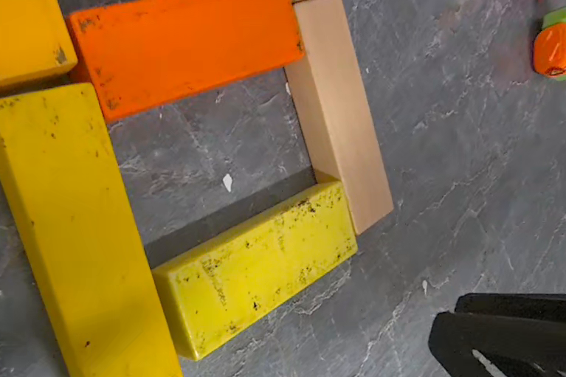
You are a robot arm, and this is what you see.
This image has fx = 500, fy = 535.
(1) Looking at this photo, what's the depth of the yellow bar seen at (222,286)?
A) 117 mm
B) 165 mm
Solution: B) 165 mm
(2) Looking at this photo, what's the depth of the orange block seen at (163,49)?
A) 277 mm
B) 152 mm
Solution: B) 152 mm
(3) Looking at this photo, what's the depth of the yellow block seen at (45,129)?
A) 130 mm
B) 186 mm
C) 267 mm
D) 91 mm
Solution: A) 130 mm
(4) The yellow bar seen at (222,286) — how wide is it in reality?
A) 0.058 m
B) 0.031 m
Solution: B) 0.031 m
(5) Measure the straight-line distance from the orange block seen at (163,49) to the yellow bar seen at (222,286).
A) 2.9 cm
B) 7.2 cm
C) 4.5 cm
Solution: B) 7.2 cm
